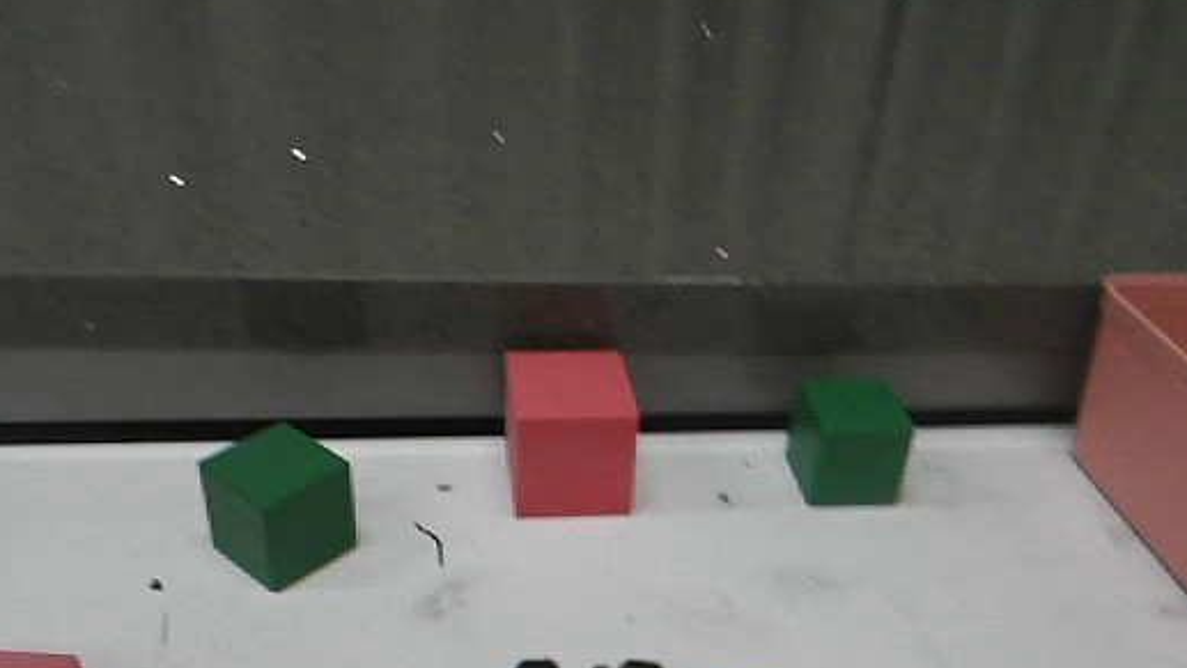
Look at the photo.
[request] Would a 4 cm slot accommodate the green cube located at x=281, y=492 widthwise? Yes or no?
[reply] No
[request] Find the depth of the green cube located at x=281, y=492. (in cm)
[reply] 48.7
